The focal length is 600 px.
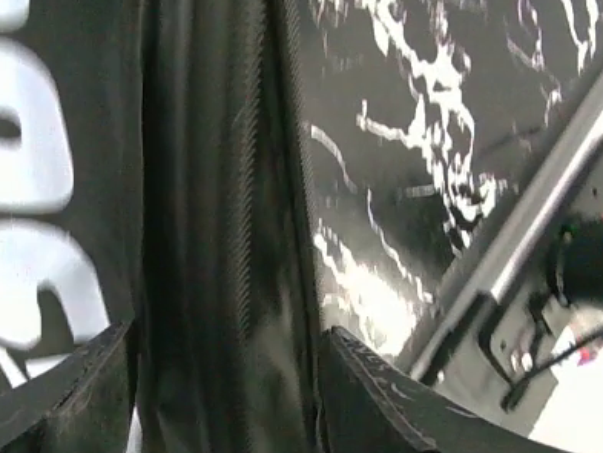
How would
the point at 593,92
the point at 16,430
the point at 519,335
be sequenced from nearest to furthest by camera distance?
the point at 16,430 → the point at 519,335 → the point at 593,92

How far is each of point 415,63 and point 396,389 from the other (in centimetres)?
28.1

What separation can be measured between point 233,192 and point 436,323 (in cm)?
27.8

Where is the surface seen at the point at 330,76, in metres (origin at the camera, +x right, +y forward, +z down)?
(0.014, 0.314, -0.077)

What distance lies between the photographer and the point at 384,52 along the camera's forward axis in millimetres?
336

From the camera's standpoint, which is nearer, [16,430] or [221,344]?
[16,430]

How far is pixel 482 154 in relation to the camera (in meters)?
0.396

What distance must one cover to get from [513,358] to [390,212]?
0.505 feet

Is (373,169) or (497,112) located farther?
(497,112)

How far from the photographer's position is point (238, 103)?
0.132 m

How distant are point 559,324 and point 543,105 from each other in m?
0.156

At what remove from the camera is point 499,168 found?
0.408 metres

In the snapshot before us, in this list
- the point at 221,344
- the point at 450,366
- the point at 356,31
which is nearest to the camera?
the point at 221,344

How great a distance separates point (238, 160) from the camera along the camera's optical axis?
0.135 meters

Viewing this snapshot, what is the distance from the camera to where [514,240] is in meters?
0.424

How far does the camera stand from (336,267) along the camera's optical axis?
0.328 metres

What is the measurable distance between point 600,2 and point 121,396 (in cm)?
46.4

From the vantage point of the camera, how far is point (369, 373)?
0.109 metres

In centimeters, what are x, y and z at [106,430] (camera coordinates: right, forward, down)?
(-3.8, 11.0, 3.9)

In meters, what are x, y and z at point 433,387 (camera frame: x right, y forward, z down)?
(0.083, 0.384, 0.102)

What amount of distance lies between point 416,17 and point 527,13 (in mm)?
104

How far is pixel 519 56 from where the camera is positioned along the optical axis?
409 millimetres
